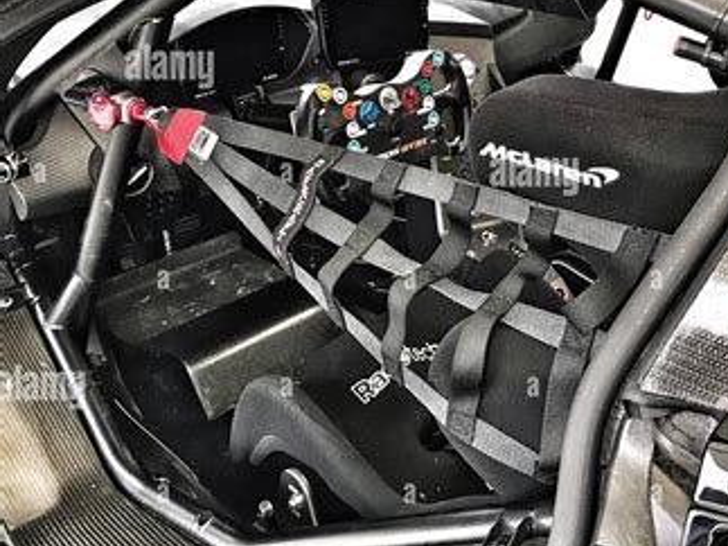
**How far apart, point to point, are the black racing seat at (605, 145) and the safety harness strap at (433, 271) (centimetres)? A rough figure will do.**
34

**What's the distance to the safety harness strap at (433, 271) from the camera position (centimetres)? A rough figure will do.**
259

